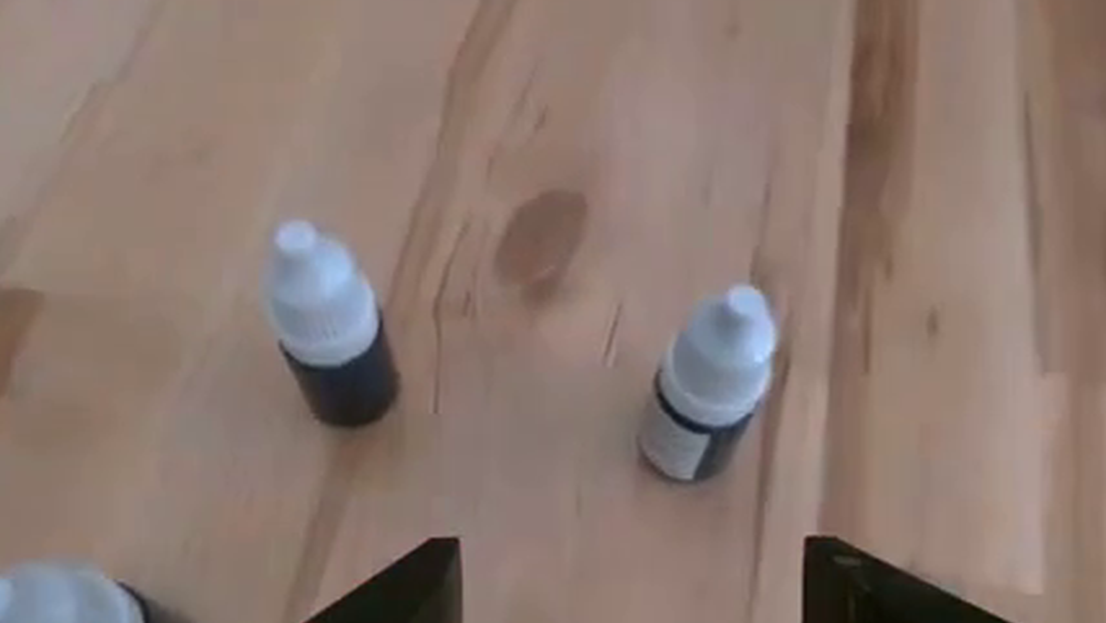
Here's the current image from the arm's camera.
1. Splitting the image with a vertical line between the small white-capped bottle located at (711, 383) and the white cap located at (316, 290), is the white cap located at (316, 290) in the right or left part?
left
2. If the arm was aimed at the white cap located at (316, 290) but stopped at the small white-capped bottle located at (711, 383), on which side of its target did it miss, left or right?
right
